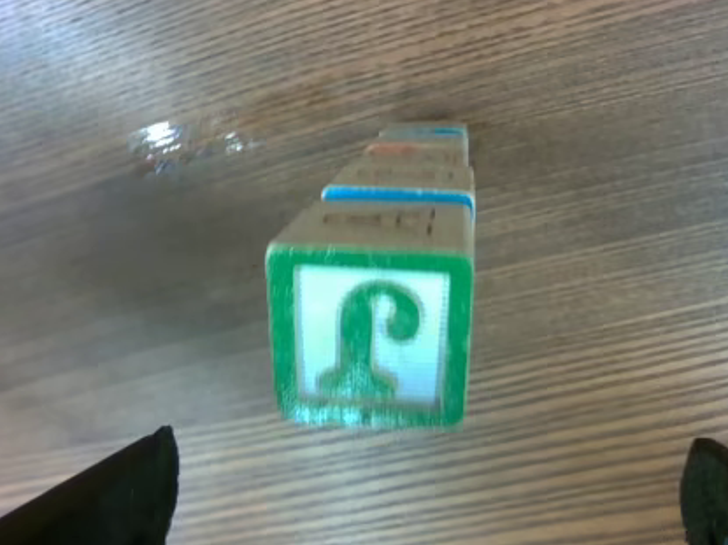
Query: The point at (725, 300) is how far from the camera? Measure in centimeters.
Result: 22.2
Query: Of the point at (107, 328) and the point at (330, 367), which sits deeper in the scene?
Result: point at (107, 328)
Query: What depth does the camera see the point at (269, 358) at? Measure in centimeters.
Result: 26.8
